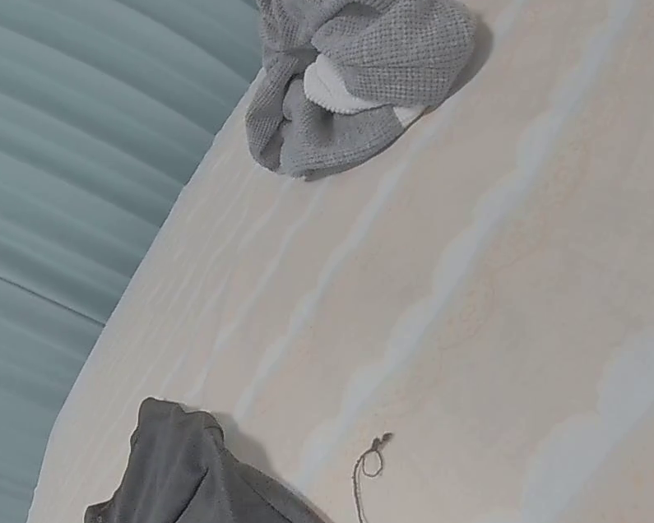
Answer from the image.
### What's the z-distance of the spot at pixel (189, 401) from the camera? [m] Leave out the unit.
0.29

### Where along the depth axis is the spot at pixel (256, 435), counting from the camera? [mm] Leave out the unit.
193

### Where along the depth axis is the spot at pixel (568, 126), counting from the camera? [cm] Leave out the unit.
16

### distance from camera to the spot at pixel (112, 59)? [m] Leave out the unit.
1.23

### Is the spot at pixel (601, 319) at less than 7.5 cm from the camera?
no

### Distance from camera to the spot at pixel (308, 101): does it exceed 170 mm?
yes

